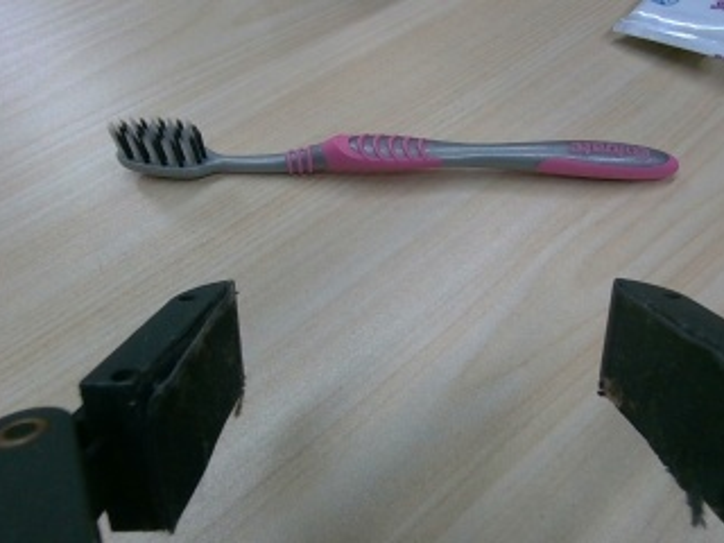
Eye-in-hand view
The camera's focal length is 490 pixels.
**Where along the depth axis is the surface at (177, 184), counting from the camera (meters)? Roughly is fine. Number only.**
0.17

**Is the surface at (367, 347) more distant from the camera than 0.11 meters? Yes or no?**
yes

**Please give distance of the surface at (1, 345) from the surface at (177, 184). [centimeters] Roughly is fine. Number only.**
7

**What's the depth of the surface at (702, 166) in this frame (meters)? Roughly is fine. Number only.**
0.16

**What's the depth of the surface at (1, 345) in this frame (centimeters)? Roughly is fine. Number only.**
14

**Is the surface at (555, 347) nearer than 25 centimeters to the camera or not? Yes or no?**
yes

